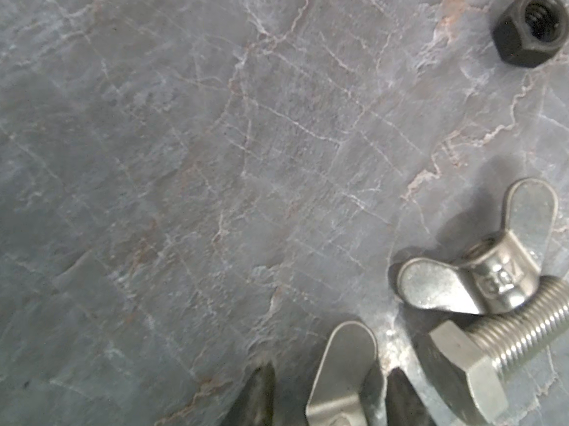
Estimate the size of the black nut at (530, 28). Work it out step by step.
Real span ≈ 2.2 cm
Edges: (508, 6), (555, 54)
Span in the image = √((555 - 508)² + (54 - 6)²) = 67 px
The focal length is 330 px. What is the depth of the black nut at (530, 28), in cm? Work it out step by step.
Depth = focal length × real span / span in the image = 330 × 2.2 / 67 = 10.8 cm
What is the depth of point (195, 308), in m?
0.097
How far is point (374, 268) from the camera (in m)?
0.107
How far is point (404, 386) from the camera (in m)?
0.083
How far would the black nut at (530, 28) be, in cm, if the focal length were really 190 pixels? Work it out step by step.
Depth = focal length × real span / span in the image = 190 × 2.2 / 67 = 6.2 cm
